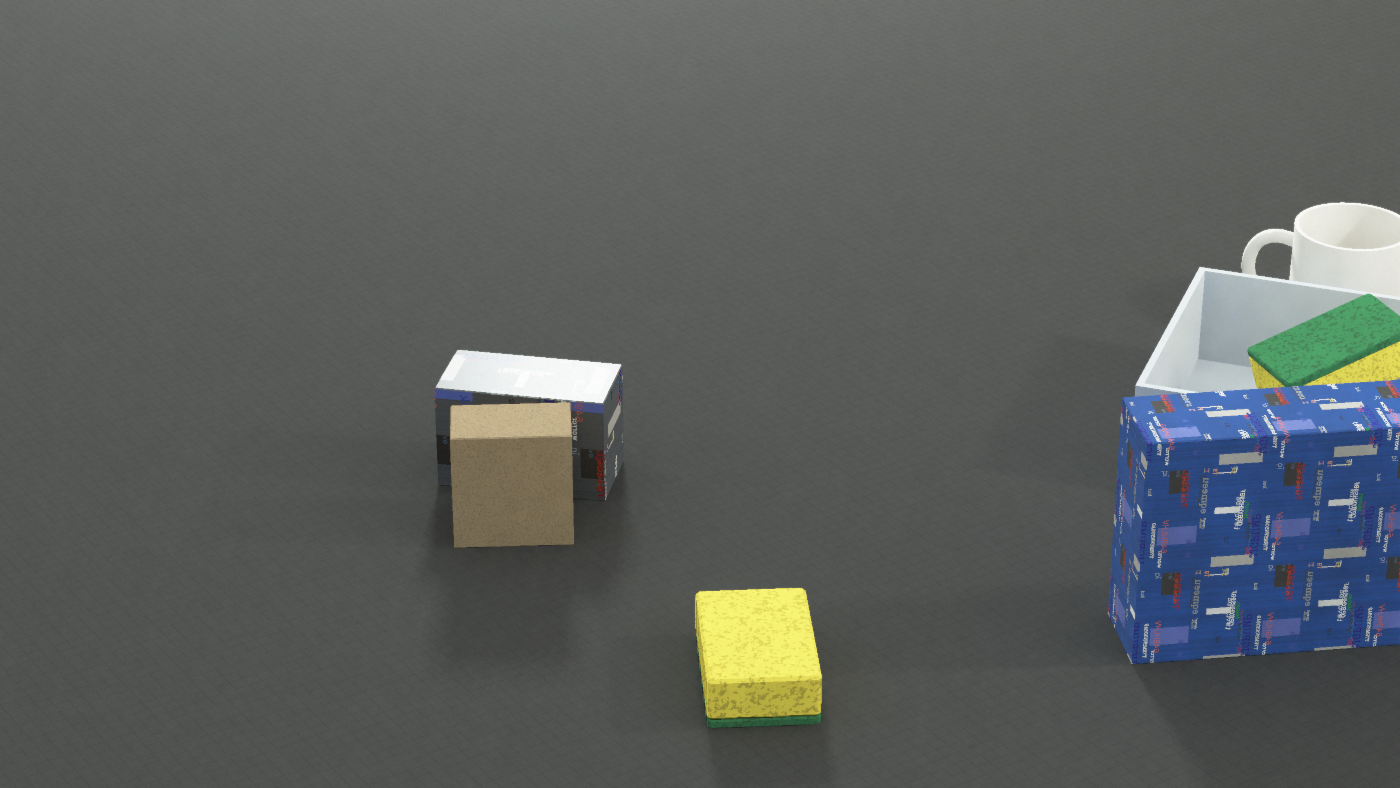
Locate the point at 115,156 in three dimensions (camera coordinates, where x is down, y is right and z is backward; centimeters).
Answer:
(-20.0, -49.2, -275.7)

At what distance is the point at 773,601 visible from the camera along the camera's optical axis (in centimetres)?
204.8

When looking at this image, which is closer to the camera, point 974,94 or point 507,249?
point 507,249

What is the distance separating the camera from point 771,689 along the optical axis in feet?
6.469

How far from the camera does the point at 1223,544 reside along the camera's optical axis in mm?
2014

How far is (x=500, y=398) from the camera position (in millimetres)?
2210

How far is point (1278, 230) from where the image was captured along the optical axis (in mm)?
2435

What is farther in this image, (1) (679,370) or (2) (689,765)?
(1) (679,370)

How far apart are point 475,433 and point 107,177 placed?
2.301 ft

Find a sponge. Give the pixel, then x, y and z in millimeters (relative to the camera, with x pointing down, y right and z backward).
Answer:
[1332,348], at (-31, 432, -2236)

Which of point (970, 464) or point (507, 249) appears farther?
point (507, 249)

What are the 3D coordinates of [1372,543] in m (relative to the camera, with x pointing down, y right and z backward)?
(0.093, 0.417, -2.028)

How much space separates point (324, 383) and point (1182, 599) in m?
0.689

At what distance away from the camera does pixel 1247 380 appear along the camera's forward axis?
7.820ft

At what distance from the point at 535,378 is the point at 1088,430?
15.76 inches

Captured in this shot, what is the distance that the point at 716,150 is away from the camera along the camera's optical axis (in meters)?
2.767

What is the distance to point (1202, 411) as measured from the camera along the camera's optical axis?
6.594 feet

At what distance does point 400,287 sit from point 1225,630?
0.777 m
